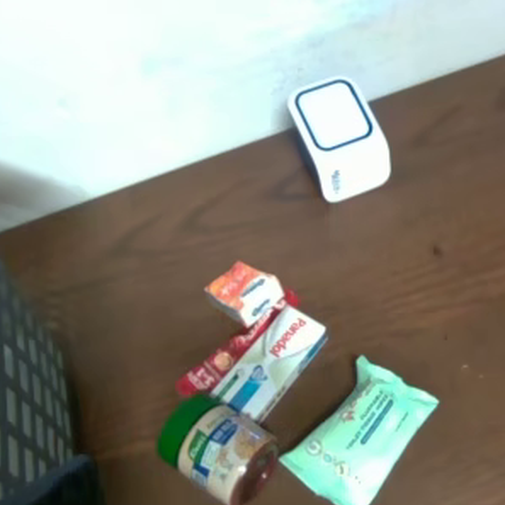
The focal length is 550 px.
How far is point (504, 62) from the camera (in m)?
0.787
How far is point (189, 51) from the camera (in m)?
0.613
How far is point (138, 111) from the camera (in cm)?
64.5
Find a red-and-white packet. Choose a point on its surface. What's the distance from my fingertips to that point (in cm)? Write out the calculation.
Where the fingertips would meet: at (324, 488), depth ≈ 9.5 cm
Red-and-white packet: at (201, 378), depth ≈ 54.2 cm
Ahead = object depth - fingertip depth = 54.2 - 9.5 = 44.7 cm
Right of the fingertips ≈ -12.5 cm
Down from the fingertips ≈ 5.0 cm
Straight-line distance = √(ahead² + right² + down²) = √(44.7² + (-12.5)² + 5.0²) = 46.7 cm
